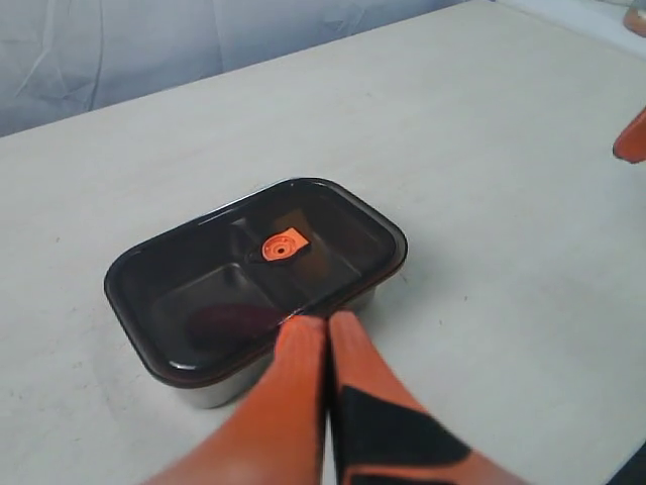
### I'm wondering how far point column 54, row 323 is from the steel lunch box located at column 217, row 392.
18.6 centimeters

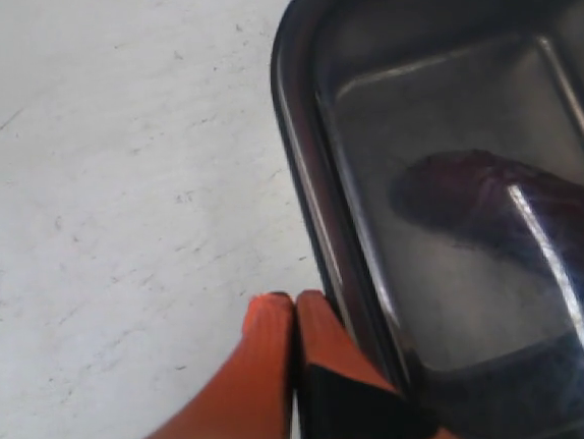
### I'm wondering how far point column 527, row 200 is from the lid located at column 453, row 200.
2.7 centimeters

